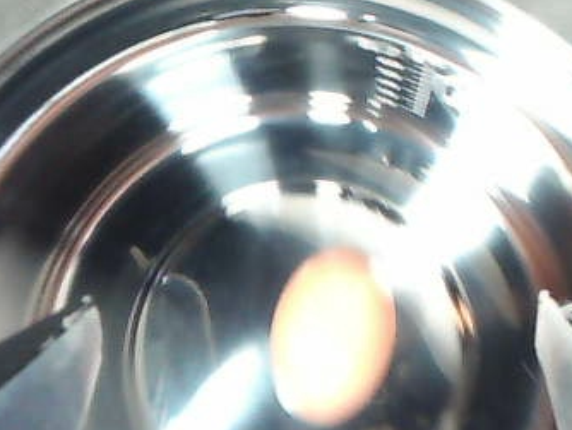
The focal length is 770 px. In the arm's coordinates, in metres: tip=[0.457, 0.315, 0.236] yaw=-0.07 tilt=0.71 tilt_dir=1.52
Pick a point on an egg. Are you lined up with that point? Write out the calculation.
Egg: at (333, 336)
Spot straight below the gripper: (335, 381)
Error right in the image: about -0.001 m
Error up in the image: about 0.015 m
Image right, in the arm's axes = (cos(yaw), sin(yaw)) = (cos(-0.07), sin(-0.07)) = (0.998, -0.070)
Image up, in the arm's axes = (-sin(yaw), cos(yaw)) = (0.070, 0.998)
Move = error right * image right + error up * image up = -0.001 * (0.998, -0.070) + 0.015 * (0.070, 0.998) = (0.000, 0.015) m
Goal = tip + move = (0.457, 0.315) + (0.000, 0.015) = (0.457, 0.330) m
Length of the move = sqrt(0.000^2 + 0.015^2) = 0.015 m
Lined up (within 0.02 m)? 0.015 < 0.02, so yes
